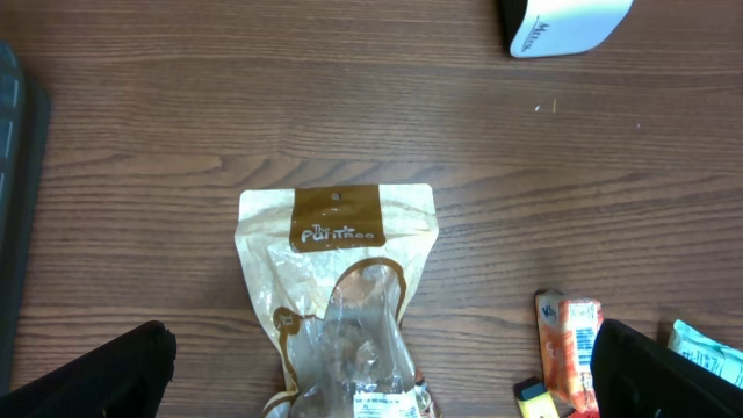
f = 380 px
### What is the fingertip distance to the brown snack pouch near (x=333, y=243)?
~7.1in.

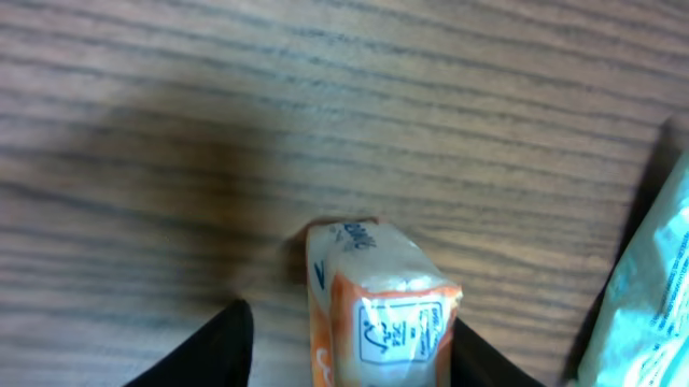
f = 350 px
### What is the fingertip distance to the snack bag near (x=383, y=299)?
~1.3in.

